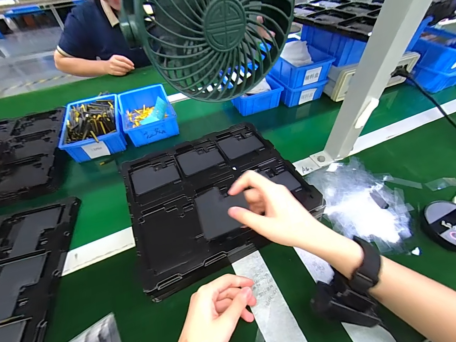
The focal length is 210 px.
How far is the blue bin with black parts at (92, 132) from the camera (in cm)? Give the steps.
Edge pixels: (58, 146), (123, 132)
Physical span ≈ 18.4 cm
Apparent span = sqrt((123 - 58)^2 + (146 - 132)^2) = 66 px
Distance from the camera = focal length * physical span / apparent span = 210 * 18.4 / 66 = 58.5 cm
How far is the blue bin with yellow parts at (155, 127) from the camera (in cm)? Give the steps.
Edge pixels: (139, 88), (155, 141)
Physical span ≈ 16.3 cm
Apparent span = sqrt((155 - 139)^2 + (141 - 88)^2) = 55 px
Distance from the camera = focal length * physical span / apparent span = 210 * 16.3 / 55 = 62.2 cm
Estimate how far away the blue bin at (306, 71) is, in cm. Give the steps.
Edge pixels: (279, 56), (326, 79)
Physical span ≈ 16.0 cm
Apparent span = sqrt((326 - 279)^2 + (79 - 56)^2) = 52 px
Distance from the camera = focal length * physical span / apparent span = 210 * 16.0 / 52 = 64.6 cm
